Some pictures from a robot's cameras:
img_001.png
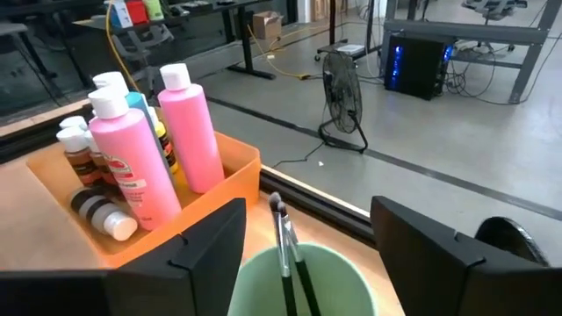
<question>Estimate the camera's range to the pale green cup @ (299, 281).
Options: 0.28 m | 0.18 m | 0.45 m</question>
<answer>0.18 m</answer>
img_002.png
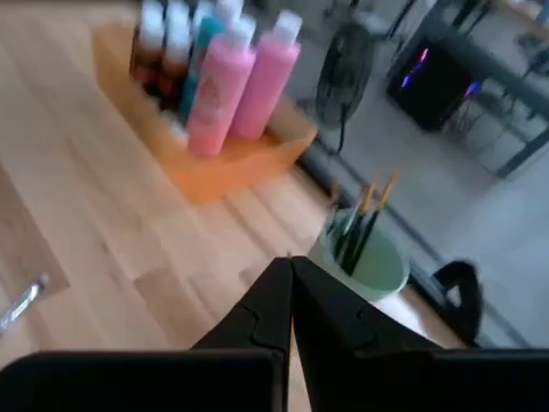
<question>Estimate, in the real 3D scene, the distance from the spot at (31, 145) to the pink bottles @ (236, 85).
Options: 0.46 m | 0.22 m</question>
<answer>0.22 m</answer>
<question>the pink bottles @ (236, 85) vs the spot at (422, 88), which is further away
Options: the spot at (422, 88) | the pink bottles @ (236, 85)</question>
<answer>the spot at (422, 88)</answer>
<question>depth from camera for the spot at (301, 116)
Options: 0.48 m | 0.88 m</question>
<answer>0.48 m</answer>
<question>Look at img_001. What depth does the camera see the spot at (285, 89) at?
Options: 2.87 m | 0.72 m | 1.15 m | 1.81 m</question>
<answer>2.87 m</answer>
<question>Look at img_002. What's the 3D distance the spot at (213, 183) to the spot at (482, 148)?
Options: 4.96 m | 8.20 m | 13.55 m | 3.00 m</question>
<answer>3.00 m</answer>
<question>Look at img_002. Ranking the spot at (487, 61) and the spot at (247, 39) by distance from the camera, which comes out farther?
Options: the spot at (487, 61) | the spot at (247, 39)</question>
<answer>the spot at (487, 61)</answer>
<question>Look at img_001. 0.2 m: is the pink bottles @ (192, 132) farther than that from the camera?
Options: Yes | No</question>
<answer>Yes</answer>
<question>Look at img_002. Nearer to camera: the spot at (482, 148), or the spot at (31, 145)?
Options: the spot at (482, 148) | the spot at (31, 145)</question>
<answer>the spot at (31, 145)</answer>
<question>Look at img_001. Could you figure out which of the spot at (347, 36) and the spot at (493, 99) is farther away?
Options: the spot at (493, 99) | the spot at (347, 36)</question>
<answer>the spot at (347, 36)</answer>
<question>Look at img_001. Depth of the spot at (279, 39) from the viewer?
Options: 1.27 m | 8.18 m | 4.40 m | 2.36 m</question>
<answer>4.40 m</answer>
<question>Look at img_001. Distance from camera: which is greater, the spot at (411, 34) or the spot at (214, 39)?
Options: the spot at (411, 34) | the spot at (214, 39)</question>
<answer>the spot at (214, 39)</answer>
